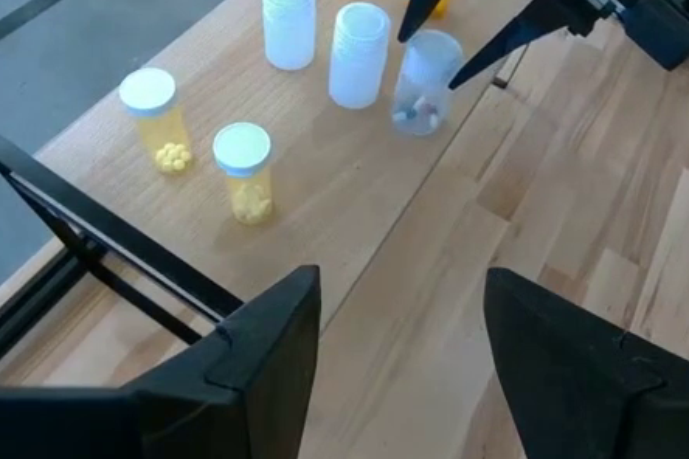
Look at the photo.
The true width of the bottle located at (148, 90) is 1 inch.
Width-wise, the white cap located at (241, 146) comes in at 1 inch.
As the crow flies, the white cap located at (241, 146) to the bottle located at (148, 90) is 2 inches.
